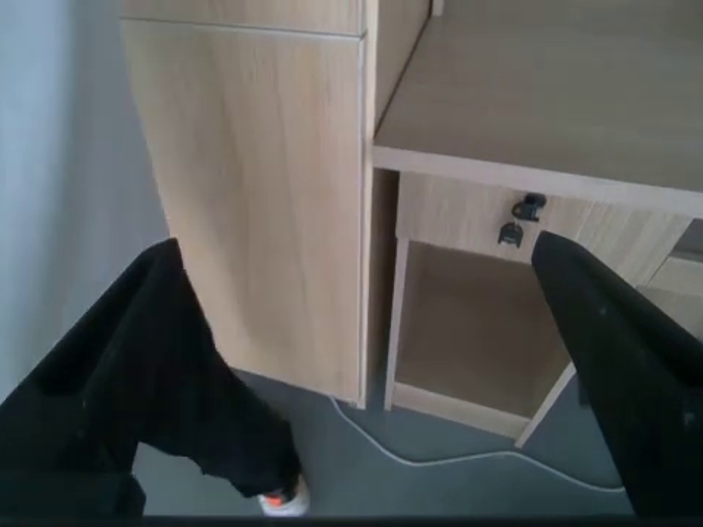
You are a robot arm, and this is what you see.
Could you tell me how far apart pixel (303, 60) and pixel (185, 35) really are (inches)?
4.7 inches
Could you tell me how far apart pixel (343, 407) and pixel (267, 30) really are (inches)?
29.8 inches
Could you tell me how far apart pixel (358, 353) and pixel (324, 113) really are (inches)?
16.9 inches
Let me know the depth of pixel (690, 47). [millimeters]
618 millimeters
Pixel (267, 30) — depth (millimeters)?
429 millimeters
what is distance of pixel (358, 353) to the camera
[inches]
31.0 inches
